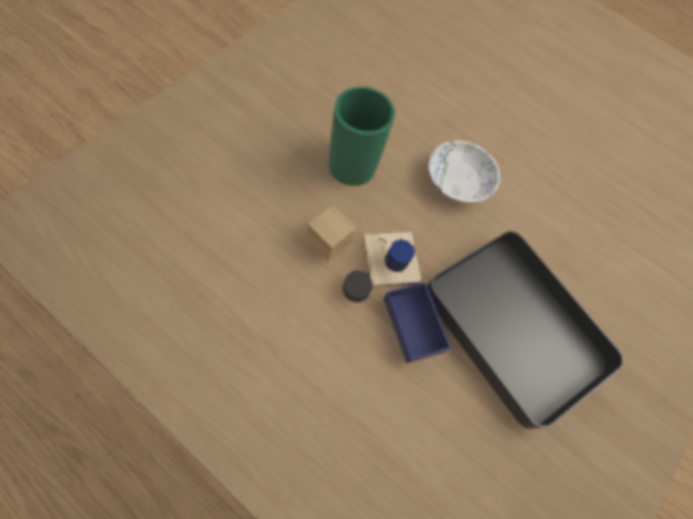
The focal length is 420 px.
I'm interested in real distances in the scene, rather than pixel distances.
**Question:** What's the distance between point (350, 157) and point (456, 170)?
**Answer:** 20.5 cm

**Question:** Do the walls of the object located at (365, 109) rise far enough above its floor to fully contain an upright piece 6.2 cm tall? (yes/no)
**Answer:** yes

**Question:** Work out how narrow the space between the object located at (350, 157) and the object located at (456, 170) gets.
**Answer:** 7.9 cm

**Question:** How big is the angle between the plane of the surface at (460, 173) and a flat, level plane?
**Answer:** 0 degrees

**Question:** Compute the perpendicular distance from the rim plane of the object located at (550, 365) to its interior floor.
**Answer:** 3.2 cm

